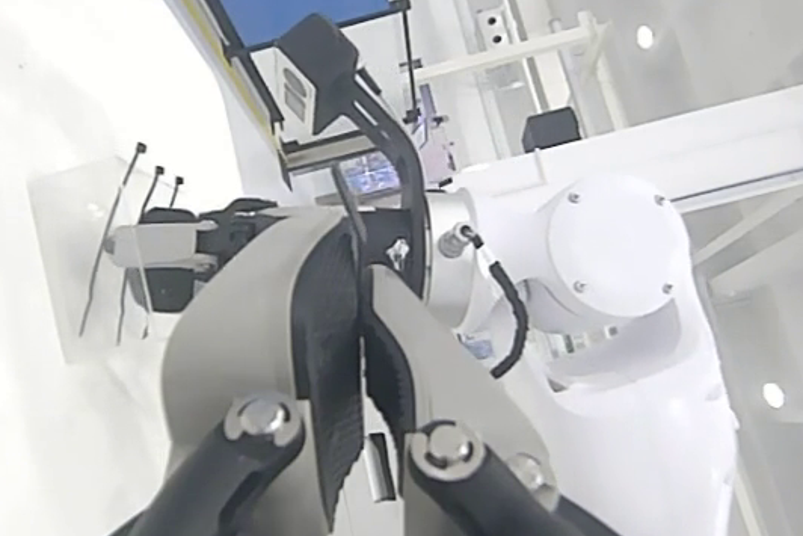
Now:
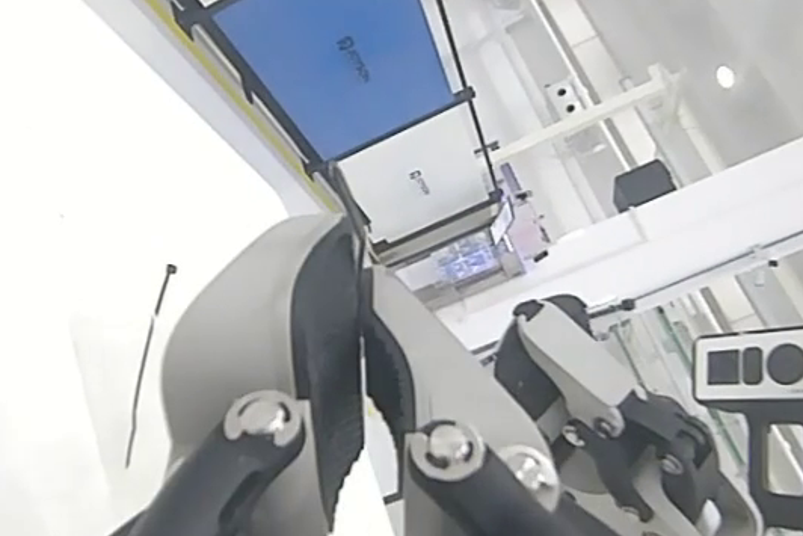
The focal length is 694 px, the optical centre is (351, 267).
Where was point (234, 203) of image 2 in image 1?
[167, 79]
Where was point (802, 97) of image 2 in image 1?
[702, 67]
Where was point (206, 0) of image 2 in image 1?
out of view
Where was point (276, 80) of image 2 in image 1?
out of view
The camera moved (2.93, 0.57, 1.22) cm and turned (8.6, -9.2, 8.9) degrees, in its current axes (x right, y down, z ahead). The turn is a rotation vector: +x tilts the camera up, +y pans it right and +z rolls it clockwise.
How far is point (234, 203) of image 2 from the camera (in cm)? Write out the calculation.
Match in image 1: (167, 79)
Lens distortion: small
With the camera's turn undone = (167, 79) rotated by (-8.6, 9.2, -8.9) degrees = (268, 211)
Parallax in x = 268 − 234 = 34 px
Pixels from centre = 268 − 351 = -83 px
Depth = (focal length × move right − pixels from centre × move ahead) / parallax = (694 × 2.93 − (-83) × 1.22) / 34 = (2033.42 − (-101.26)) / 34 = 2134.68 / 34 = 62.8 cm
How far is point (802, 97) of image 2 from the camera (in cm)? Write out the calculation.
Match in image 1: (702, 67)
Lens distortion: small
With the camera's turn undone = (702, 67) rotated by (-8.6, 9.2, -8.9) degrees = (807, 99)
Parallax in x = 807 − 802 = 5 px, too small to triangulate
Estimated depth ≈ 377.4 cm
